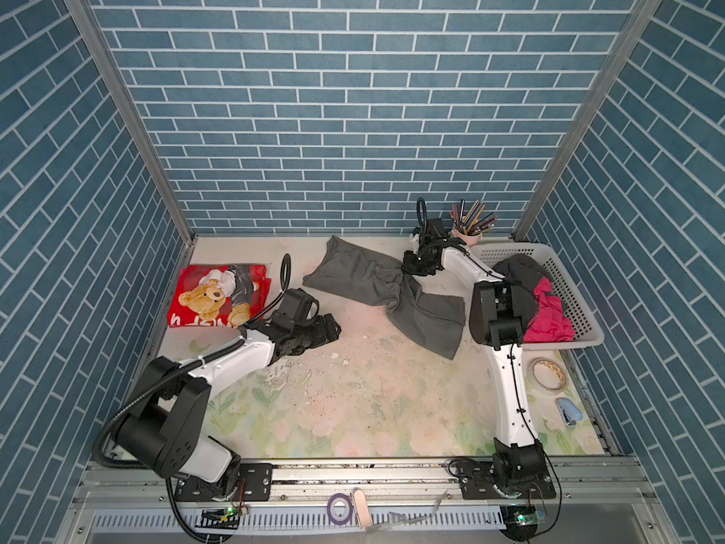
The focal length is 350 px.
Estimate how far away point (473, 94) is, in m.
0.90
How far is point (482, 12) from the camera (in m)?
0.76
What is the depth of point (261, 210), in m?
1.19
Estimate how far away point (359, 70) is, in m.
0.84
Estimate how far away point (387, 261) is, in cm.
115.5
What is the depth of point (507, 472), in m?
0.67
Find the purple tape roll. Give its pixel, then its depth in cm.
(339, 495), 74.1 cm
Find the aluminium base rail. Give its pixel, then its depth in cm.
(404, 502), 73.4 cm
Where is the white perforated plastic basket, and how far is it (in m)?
(588, 332), 0.914 m
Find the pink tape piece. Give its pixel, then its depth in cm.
(361, 505), 70.1 cm
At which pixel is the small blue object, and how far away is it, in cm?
(570, 414), 82.5 cm
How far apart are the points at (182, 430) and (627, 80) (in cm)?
115.4
